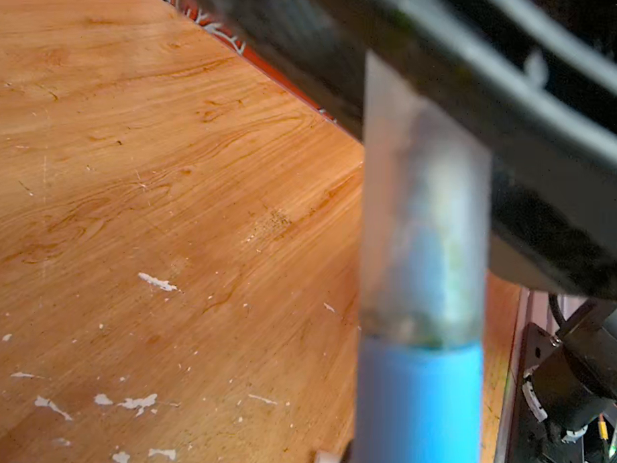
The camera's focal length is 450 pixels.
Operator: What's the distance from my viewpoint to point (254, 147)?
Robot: 54.6 centimetres
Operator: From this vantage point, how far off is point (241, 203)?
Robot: 46.9 centimetres
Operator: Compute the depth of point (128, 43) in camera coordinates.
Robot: 60.2 centimetres
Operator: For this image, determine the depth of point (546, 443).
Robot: 37.5 centimetres
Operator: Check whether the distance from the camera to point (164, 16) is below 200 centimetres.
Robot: Yes
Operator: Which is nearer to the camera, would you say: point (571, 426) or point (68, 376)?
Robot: Point (68, 376)
